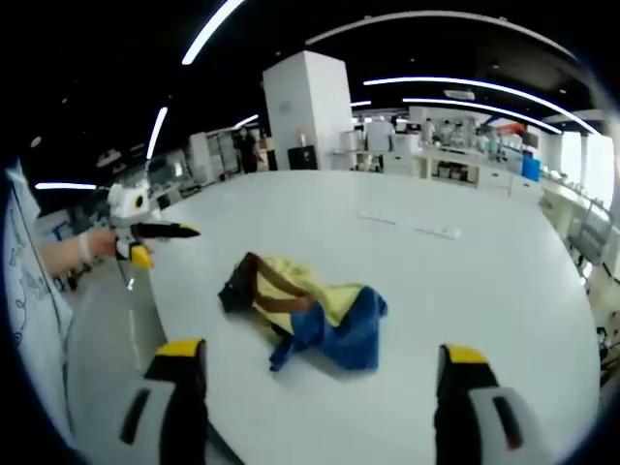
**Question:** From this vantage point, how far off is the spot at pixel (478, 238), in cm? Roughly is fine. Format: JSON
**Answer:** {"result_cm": 41}

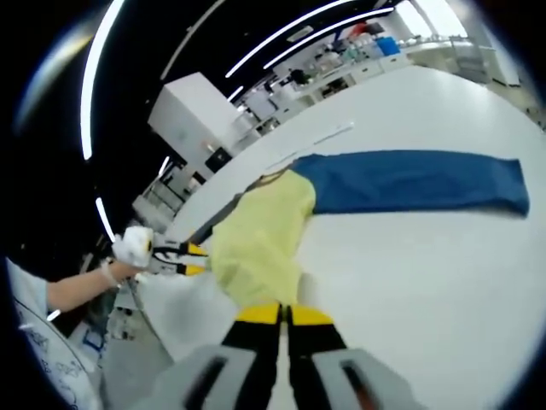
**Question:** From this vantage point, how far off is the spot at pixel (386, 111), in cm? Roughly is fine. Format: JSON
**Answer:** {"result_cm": 31}

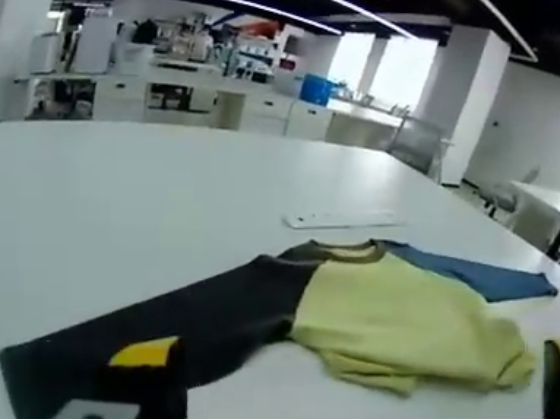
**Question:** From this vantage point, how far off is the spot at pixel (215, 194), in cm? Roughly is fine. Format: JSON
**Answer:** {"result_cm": 58}

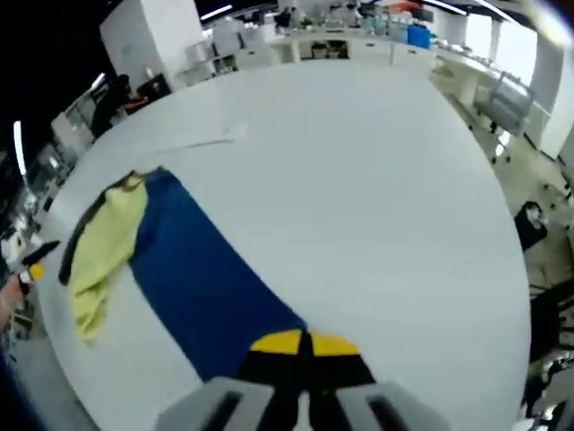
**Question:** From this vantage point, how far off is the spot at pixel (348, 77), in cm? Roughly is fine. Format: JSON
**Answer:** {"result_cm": 48}

